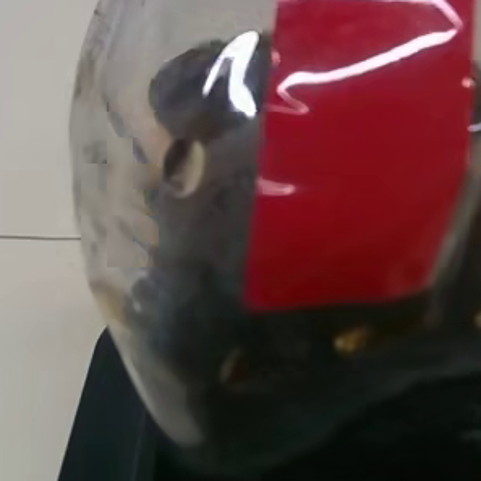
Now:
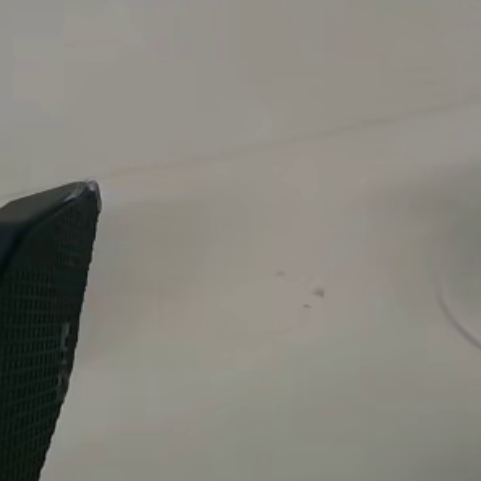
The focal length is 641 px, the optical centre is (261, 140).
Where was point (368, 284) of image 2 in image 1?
out of view
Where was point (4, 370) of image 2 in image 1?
on the gripper
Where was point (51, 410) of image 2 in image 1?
on the gripper
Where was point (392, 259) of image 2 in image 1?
out of view
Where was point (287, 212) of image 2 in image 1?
out of view
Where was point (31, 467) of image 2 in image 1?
on the gripper
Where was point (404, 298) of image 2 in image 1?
out of view
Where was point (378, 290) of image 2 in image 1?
out of view
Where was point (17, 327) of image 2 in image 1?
on the gripper
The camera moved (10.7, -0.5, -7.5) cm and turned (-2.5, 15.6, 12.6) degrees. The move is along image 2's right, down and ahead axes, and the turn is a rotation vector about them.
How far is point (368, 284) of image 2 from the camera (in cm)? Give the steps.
In image 1: out of view, so can't triangulate
Estimated depth: about 27.3 cm
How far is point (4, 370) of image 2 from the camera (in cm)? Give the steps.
In image 1: it moves with the camera, so can't triangulate
Estimated depth: about 6.7 cm
